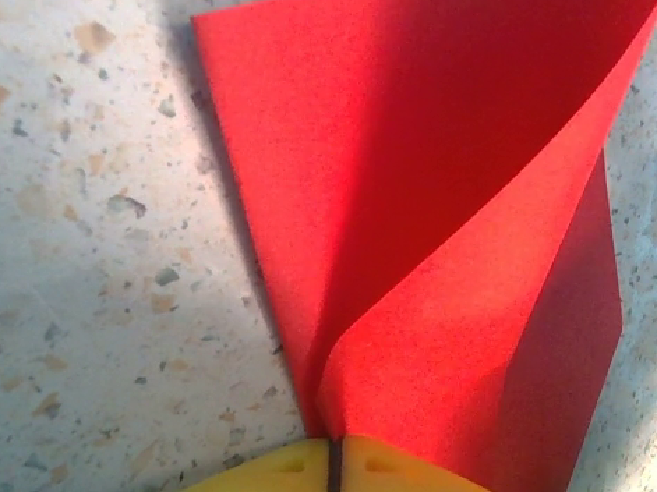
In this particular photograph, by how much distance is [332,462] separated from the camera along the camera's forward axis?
0.252 ft

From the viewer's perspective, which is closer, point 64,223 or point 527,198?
point 64,223

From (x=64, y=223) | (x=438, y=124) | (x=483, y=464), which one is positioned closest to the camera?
(x=64, y=223)

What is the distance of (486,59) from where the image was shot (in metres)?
0.087

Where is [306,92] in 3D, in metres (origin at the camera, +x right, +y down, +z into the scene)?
(-0.003, -0.021, 0.076)

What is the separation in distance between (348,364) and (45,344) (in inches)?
1.71

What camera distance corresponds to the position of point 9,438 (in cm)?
6.3

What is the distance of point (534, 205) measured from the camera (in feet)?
0.318

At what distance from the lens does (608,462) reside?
0.538 feet

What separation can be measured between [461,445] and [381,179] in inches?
2.35

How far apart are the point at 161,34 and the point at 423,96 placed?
0.040 meters

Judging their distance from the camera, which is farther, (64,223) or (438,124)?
(438,124)

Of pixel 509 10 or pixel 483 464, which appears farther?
pixel 483 464

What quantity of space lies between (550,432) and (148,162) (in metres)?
0.116

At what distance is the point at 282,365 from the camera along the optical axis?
0.085 metres

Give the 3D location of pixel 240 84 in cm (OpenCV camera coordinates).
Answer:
(-1.1, -2.1, 7.1)

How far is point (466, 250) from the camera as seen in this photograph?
0.093 meters

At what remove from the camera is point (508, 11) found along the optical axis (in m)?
0.087

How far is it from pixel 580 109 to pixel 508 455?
77 millimetres

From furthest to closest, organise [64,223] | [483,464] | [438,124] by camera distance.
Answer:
[483,464], [438,124], [64,223]

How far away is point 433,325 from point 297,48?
0.051 meters

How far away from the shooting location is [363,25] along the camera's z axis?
0.079m

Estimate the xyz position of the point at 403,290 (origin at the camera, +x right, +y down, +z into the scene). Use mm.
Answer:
(12, 7, 89)
